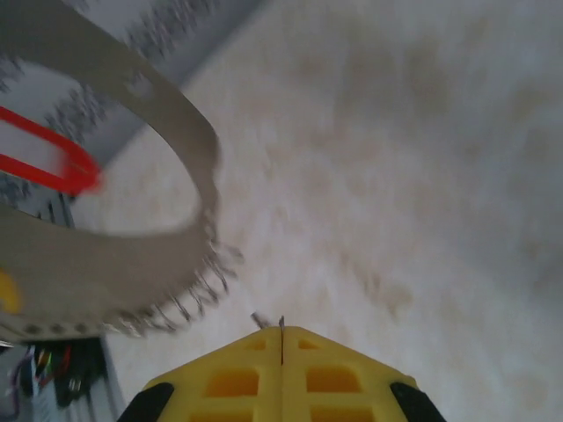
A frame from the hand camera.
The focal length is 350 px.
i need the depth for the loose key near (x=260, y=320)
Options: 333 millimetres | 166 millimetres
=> 333 millimetres
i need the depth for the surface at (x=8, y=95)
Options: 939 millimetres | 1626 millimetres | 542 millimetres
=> 542 millimetres
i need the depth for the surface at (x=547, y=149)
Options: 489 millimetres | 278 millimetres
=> 278 millimetres
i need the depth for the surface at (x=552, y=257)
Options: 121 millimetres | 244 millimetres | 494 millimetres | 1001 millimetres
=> 244 millimetres
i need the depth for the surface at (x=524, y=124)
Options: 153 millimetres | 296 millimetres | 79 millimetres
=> 296 millimetres
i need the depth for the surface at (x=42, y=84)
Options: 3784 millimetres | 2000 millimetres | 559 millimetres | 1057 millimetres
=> 559 millimetres
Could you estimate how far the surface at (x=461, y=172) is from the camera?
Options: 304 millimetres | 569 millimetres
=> 304 millimetres
